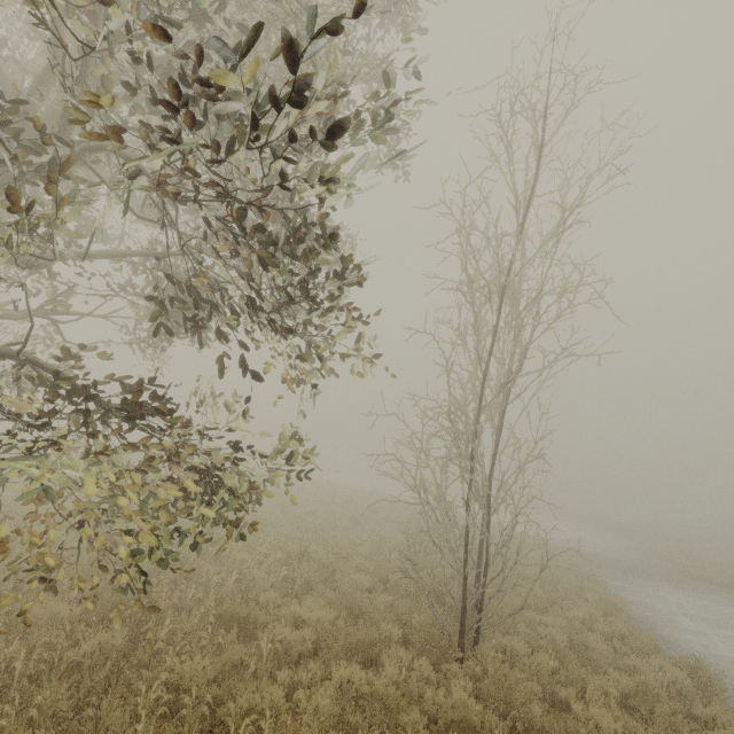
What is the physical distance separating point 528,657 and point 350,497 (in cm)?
2015

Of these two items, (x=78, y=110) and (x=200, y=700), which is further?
(x=200, y=700)

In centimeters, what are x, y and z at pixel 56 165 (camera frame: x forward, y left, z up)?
(377, 319, 207)

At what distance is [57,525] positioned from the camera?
370 centimetres

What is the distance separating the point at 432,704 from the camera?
5492 millimetres

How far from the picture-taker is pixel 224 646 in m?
5.79

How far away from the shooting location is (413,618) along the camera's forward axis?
7.69 meters

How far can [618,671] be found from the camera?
7.21 m

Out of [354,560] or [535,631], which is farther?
[354,560]

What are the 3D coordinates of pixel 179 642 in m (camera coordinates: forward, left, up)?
(5.72, 2.92, -4.30)

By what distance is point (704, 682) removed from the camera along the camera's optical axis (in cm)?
756

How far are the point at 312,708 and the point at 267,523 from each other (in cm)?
1030

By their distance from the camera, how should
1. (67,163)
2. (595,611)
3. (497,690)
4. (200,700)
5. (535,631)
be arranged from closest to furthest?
(67,163) → (200,700) → (497,690) → (535,631) → (595,611)

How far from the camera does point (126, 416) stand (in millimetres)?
3986

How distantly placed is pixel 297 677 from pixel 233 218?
692 centimetres

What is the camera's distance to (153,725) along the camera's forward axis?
3918 millimetres

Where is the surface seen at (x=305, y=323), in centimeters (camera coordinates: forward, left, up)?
(420, 70, 49)

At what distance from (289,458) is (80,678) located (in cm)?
380

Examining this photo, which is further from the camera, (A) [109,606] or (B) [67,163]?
(A) [109,606]

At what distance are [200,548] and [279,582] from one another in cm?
568

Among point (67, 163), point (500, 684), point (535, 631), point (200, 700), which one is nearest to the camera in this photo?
point (67, 163)
